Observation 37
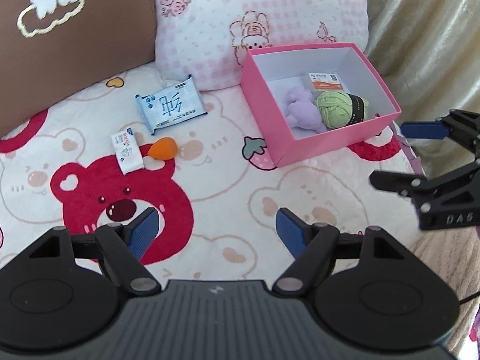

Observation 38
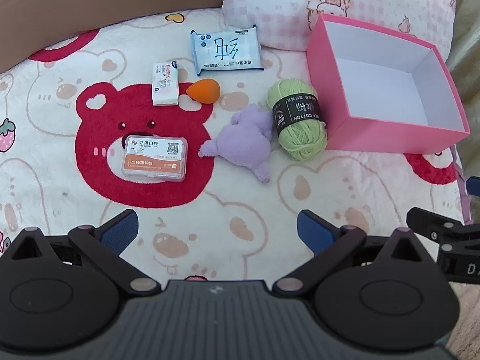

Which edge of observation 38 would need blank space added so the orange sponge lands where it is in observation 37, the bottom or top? top
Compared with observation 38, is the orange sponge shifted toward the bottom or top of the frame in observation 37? bottom
